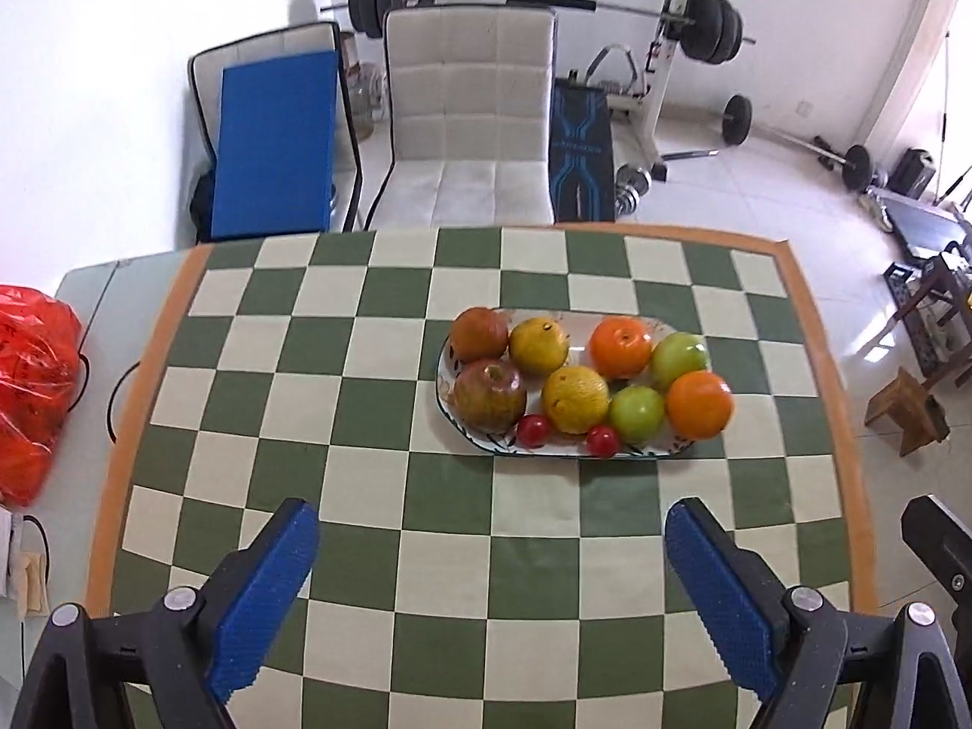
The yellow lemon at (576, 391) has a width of 2 in.
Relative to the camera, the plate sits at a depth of 19 in.
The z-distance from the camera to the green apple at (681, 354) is 16 in.
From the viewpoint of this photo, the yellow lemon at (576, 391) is 15 in away.
